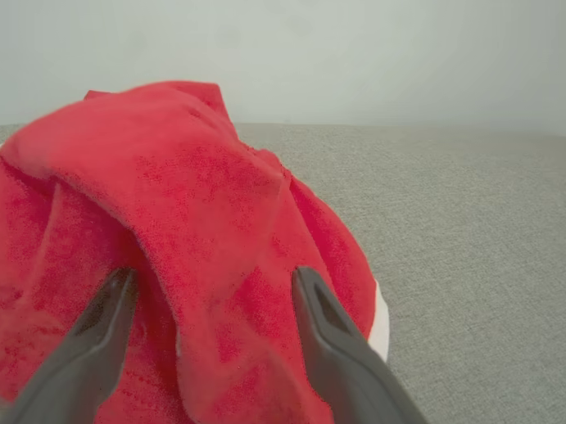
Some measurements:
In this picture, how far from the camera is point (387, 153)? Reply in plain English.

About 13.1 inches from the camera.

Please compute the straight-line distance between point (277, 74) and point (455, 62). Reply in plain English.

About 8.8 inches, straight-line.

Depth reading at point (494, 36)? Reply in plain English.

Roughly 20.3 inches from the viewpoint.

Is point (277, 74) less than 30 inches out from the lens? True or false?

True.

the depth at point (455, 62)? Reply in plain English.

20.5 inches, roughly.

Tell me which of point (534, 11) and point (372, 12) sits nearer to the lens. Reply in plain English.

It's point (372, 12).

